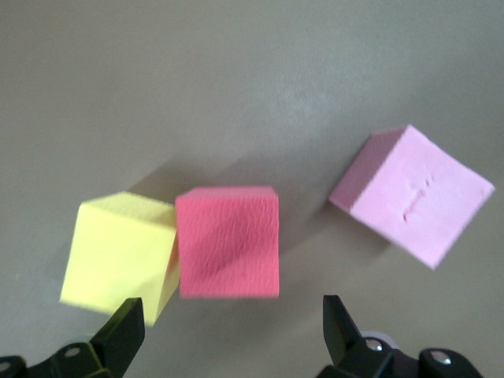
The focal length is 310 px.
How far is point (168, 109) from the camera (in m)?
0.229
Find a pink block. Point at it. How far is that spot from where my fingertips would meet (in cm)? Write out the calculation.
Where the fingertips would meet: pixel (233, 301), depth ≈ 16.4 cm
Pink block: pixel (405, 188), depth ≈ 17.2 cm
Ahead = object depth - fingertip depth = 17.2 - 16.4 = 0.8 cm
Right of the fingertips ≈ 9.7 cm
Down from the fingertips ≈ -6.1 cm
Straight-line distance = √(ahead² + right² + down²) = √(0.8² + 9.7² + (-6.1)²) = 11.5 cm
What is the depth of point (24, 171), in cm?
23.7
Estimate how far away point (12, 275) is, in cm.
24.6
